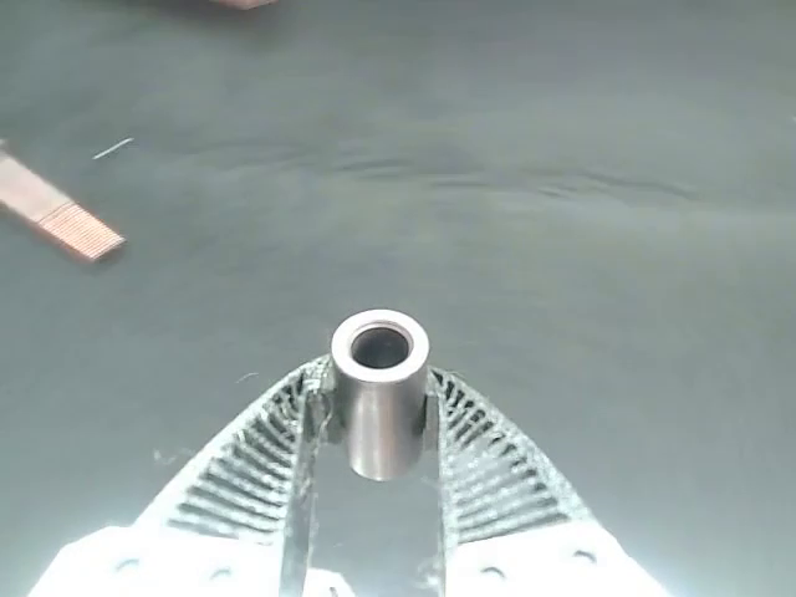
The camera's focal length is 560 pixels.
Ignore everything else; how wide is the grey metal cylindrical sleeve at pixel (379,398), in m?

0.019 m

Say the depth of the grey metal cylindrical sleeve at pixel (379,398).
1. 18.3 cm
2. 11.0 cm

2

